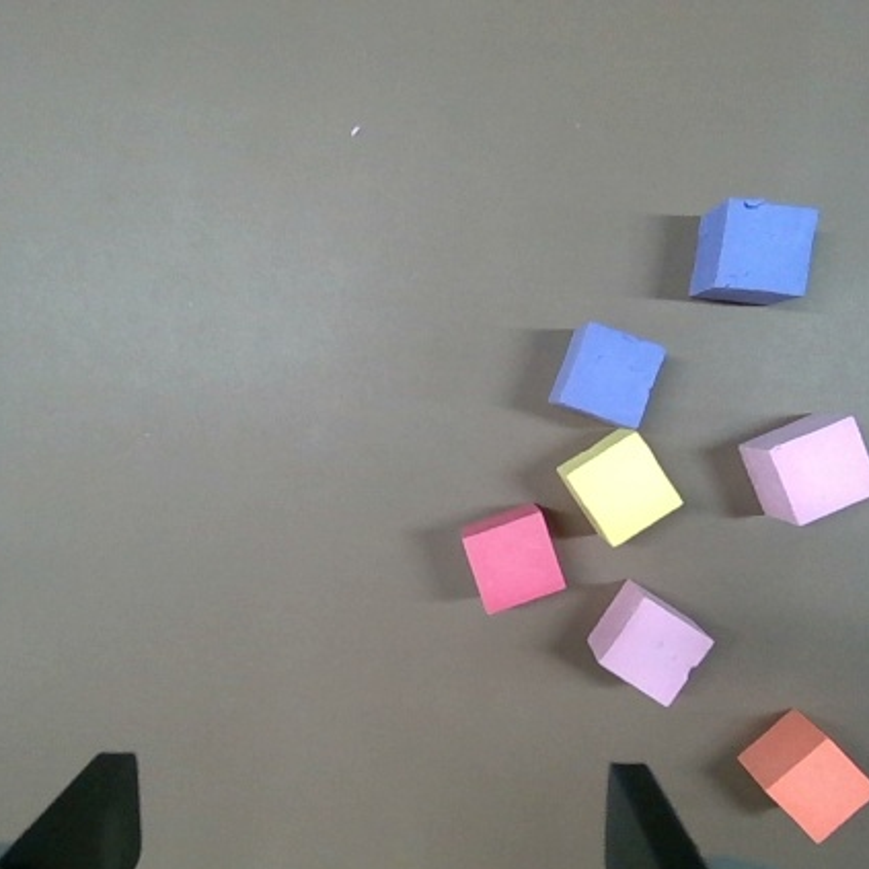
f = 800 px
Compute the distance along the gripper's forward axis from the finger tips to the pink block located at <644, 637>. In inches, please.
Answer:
About 16.1in, forward only.
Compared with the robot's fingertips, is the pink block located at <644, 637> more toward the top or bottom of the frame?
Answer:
The pink block located at <644, 637> is nearer the top of the frame than the robot's fingertips.
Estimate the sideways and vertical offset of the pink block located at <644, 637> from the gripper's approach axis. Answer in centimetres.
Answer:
The gripper should go 17.0cm to the right and 7.3cm down.
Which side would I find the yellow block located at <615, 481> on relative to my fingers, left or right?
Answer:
For the yellow block located at <615, 481>, it's right.
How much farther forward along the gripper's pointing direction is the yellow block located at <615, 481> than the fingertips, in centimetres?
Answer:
That'd be 40.7cm.
